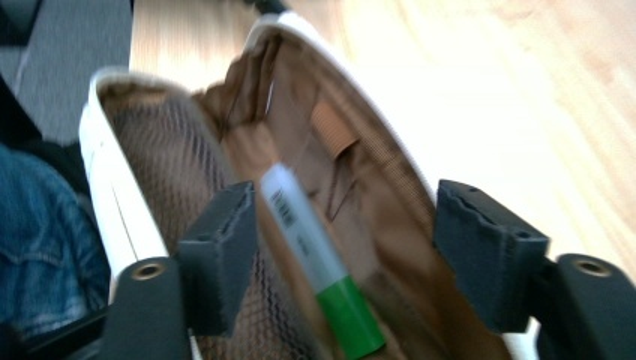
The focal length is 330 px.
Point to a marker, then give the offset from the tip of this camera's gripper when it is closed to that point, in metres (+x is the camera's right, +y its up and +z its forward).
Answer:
[315, 260], offset (-0.010, -0.040, 0.076)

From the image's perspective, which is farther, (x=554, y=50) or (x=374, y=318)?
(x=554, y=50)

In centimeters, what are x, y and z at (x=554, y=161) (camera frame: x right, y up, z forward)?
(18.6, 1.4, 25.4)

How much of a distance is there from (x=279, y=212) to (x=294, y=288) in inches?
1.87

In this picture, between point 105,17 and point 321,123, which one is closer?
point 321,123

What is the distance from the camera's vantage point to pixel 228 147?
0.221 metres

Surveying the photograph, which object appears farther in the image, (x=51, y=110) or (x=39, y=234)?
(x=51, y=110)

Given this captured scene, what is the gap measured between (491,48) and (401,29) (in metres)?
0.086

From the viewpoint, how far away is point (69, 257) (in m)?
0.209

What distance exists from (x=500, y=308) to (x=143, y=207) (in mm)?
109

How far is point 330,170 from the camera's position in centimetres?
17.3

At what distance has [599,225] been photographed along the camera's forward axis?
23.3 cm

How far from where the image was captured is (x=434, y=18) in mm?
313

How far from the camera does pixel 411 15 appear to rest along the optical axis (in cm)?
31.2

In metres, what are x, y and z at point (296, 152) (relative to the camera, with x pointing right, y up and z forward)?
(-0.013, 0.017, 0.198)

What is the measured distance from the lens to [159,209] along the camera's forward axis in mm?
137

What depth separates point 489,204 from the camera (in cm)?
8.0

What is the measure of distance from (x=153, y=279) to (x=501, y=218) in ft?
0.246
